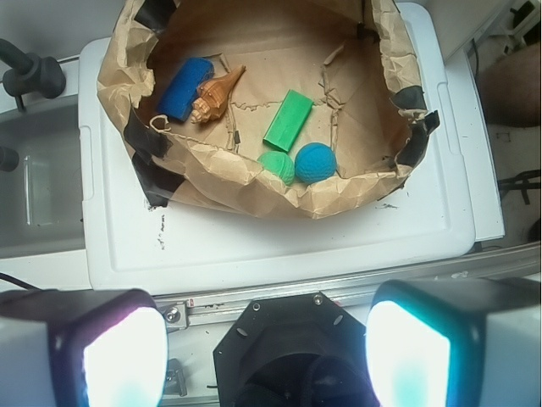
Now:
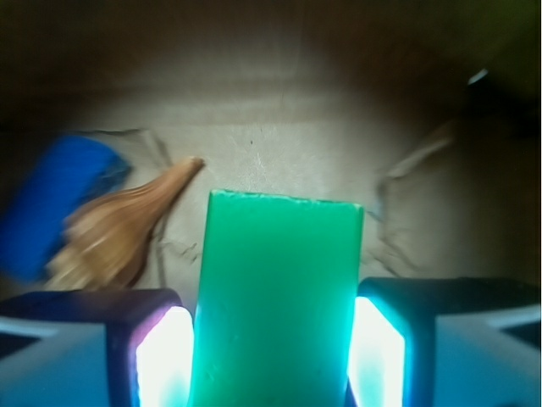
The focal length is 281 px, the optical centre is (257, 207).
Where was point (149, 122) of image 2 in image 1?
[219, 53]
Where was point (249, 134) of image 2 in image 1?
[263, 55]
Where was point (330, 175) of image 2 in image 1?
[300, 70]
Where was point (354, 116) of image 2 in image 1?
[309, 44]
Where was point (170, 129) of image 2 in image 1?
[229, 55]
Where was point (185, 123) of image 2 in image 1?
[235, 52]
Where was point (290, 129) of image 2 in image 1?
[281, 51]
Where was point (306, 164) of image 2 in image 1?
[289, 66]
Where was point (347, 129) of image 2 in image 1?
[306, 49]
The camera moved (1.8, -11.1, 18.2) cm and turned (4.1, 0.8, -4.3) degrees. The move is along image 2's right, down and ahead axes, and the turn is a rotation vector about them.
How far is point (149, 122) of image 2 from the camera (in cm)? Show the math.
Same point in image 1: (219, 53)
Lens distortion: small
Corrected for the turn = (219, 53) rotated by (-4.1, -0.8, 4.3) degrees = (227, 76)
Parallax in x = 227 - 149 = 78 px
Pixels from centre = 227 - 257 = -30 px
Depth = (focal length · move right - pixels from centre · move ahead) / parallax = (281 · 1.8 - (-30) · 18.2) / 78 = (505.8 - (-546)) / 78 = 1051.8 / 78 = 13.5 cm
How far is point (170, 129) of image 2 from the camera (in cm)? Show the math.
Same point in image 1: (229, 55)
Lens distortion: small
Corrected for the turn = (229, 55) rotated by (-4.1, -0.8, 4.3) degrees = (236, 78)
Parallax in x = 236 - 170 = 66 px
Pixels from centre = 236 - 257 = -21 px
Depth = (focal length · move right - pixels from centre · move ahead) / parallax = (281 · 1.8 - (-21) · 18.2) / 66 = (505.8 - (-382.2)) / 66 = 888 / 66 = 13.5 cm
